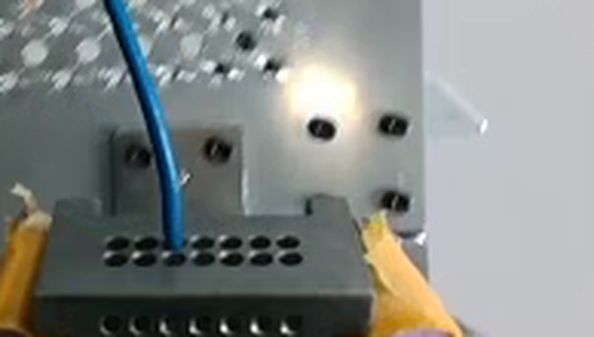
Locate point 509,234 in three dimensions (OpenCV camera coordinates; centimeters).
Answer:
(9.6, 3.0, 43.9)

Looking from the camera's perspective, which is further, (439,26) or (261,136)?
(439,26)

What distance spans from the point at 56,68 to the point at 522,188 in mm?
221

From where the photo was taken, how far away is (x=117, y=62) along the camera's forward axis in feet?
1.11

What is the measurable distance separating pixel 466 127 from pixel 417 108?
35mm

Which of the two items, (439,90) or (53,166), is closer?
(53,166)

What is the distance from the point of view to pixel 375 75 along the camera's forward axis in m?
0.37

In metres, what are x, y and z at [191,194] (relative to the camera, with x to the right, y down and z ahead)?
(-0.040, 0.010, 0.348)

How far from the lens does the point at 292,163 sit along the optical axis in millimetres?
362

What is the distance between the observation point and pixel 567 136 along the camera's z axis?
439mm

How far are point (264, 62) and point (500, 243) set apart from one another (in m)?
0.15

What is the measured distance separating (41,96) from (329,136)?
0.369 feet

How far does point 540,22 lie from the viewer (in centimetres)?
42.5

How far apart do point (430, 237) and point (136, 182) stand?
0.493 feet

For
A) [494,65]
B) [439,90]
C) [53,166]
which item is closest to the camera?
[53,166]

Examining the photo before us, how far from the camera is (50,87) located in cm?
33.4

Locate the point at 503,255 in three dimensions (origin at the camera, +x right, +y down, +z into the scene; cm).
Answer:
(9.4, 3.9, 44.0)

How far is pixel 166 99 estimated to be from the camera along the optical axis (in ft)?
1.14

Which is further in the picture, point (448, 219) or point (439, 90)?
point (448, 219)

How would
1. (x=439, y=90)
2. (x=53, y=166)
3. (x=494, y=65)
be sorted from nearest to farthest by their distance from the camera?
1. (x=53, y=166)
2. (x=439, y=90)
3. (x=494, y=65)

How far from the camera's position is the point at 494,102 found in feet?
1.39

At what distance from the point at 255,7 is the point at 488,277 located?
175mm

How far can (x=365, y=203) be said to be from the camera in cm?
37.3
